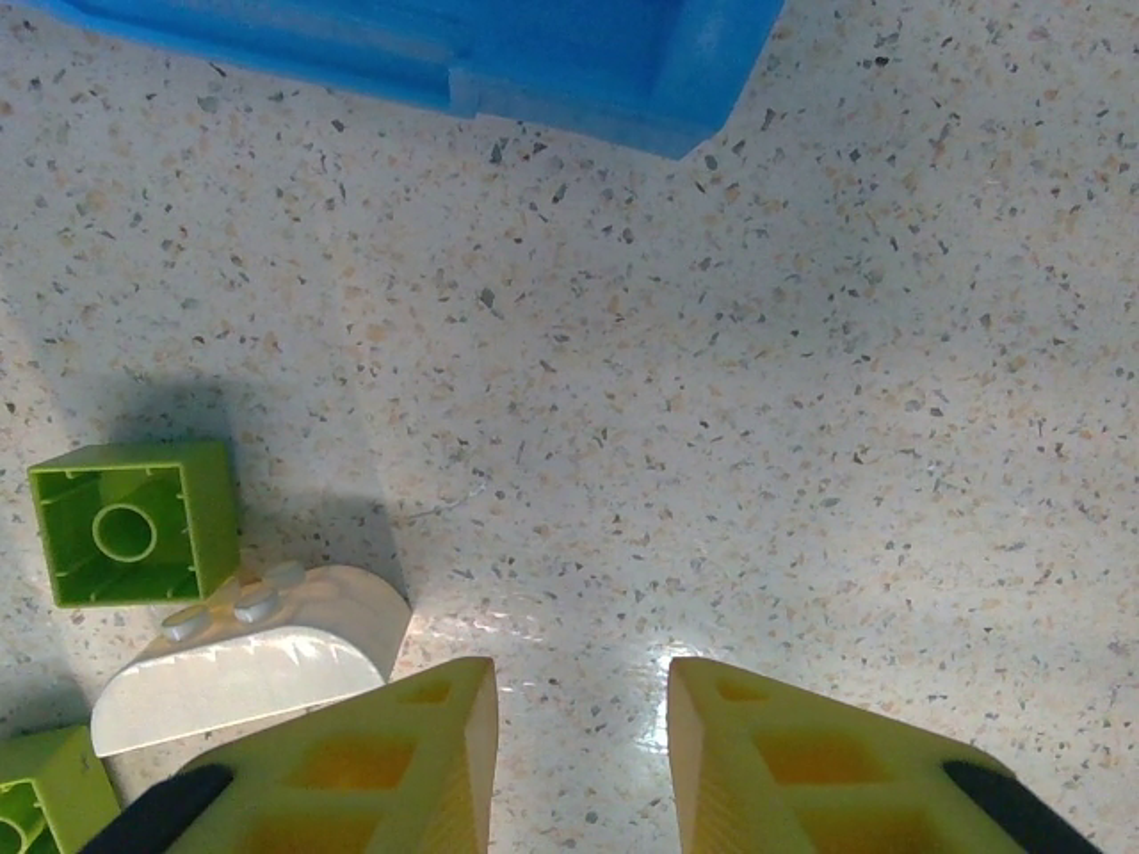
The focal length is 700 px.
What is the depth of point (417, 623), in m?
0.177
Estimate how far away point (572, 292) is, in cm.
16.1
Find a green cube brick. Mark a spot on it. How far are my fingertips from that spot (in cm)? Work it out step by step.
Where the fingertips would meet: at (582, 692), depth ≈ 9.3 cm
Green cube brick: at (136, 516), depth ≈ 15.4 cm
Forward = object depth - fingertip depth = 15.4 - 9.3 = 6.1 cm
Right of the fingertips ≈ -9.8 cm
Down from the fingertips ≈ -1.6 cm
Distance = sqrt(forward^2 + right^2 + down^2) = sqrt(6.1^2 + (-9.8)^2 + (-1.6)^2) = 11.7 cm
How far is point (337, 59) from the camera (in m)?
0.118
